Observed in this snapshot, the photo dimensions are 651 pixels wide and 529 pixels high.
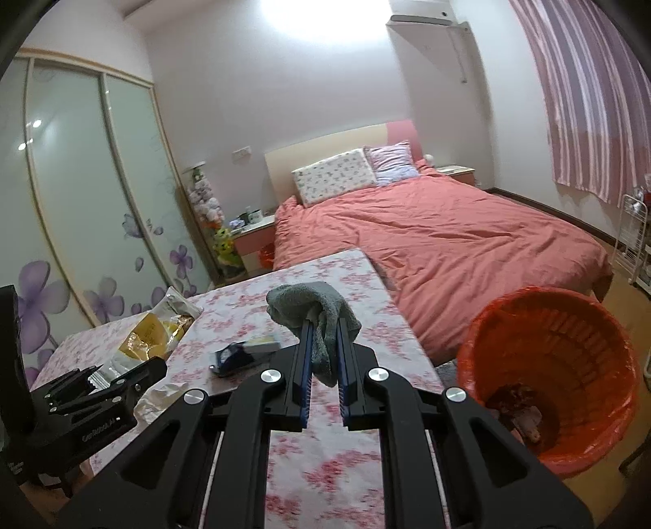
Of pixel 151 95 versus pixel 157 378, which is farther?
pixel 151 95

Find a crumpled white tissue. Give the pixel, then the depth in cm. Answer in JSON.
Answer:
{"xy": [162, 392], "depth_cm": 25.3}

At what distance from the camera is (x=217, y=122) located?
1.925 metres

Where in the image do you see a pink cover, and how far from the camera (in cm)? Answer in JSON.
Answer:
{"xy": [447, 244], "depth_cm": 97.1}

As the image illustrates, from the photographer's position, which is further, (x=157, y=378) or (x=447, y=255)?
(x=447, y=255)

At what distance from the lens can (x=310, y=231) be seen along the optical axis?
1.513 m

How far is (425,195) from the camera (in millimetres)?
1605

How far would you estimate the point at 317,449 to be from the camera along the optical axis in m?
0.192

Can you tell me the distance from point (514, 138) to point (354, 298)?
290.1 cm

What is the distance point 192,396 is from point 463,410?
8.3cm

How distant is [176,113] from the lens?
1.796m

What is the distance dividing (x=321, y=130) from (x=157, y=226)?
1.649m

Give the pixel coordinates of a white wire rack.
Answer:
[635,240]

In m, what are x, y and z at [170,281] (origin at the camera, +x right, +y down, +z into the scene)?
(-1.154, 0.121, 1.614)

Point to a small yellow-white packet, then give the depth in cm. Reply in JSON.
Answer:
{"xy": [248, 352], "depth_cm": 30.3}

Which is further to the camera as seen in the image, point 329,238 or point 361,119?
point 361,119

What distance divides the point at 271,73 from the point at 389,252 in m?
2.053

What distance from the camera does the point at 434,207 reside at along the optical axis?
136.5cm

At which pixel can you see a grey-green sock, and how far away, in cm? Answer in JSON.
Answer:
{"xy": [317, 313], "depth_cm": 11.8}

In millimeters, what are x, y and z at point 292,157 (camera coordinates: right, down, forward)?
(-299, -969, 2105)

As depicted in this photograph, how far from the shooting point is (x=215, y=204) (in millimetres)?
2104

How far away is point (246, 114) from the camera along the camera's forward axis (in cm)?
194.3

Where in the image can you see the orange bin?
[548,357]
